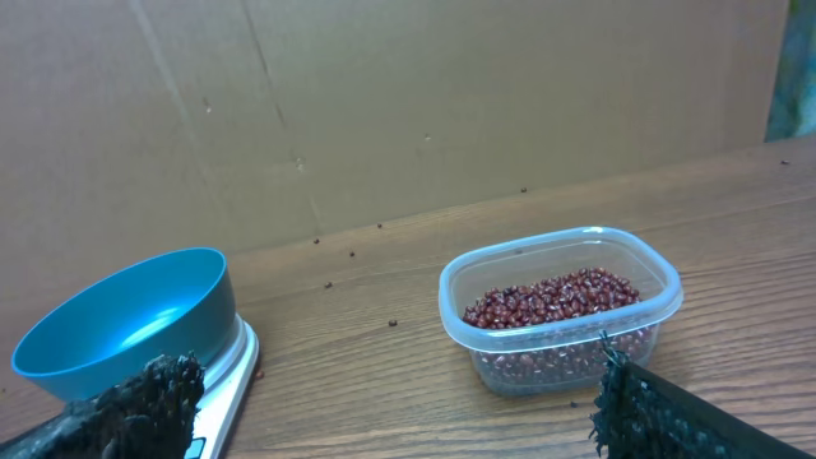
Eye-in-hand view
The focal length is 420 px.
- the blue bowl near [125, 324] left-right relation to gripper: left
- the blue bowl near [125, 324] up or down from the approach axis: down
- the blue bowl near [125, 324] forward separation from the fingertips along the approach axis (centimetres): 26.0
